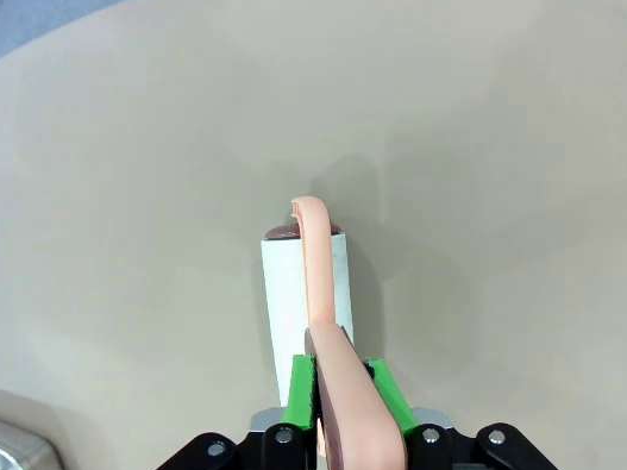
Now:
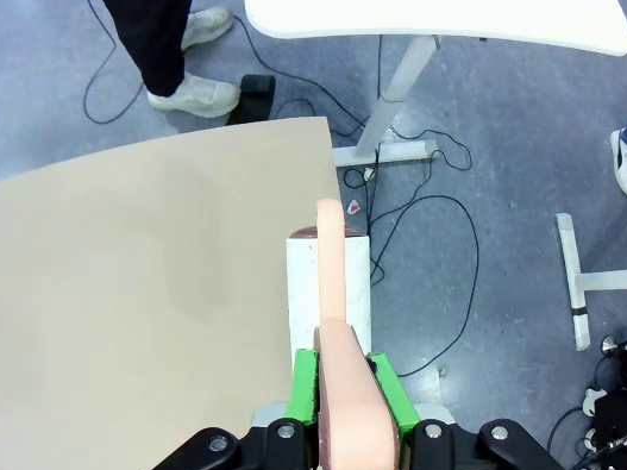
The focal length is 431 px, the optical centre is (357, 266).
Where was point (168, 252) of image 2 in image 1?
[418, 117]
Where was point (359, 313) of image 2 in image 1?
moved
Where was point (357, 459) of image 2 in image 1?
moved
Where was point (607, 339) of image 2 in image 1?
out of view
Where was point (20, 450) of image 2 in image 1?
[117, 394]
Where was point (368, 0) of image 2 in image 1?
out of view
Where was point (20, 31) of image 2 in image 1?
out of view
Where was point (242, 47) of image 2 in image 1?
out of view
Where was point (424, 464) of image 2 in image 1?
on the gripper
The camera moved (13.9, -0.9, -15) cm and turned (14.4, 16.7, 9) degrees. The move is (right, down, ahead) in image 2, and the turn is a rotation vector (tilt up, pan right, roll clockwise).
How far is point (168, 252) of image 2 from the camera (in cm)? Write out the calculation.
Same point in image 1: (418, 117)
Lens distortion: too large to triangulate
Estimated depth ≈ 39.0 cm
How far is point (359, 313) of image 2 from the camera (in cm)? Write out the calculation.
Same point in image 1: it moved, so can't triangulate
Estimated depth ≈ 20.6 cm
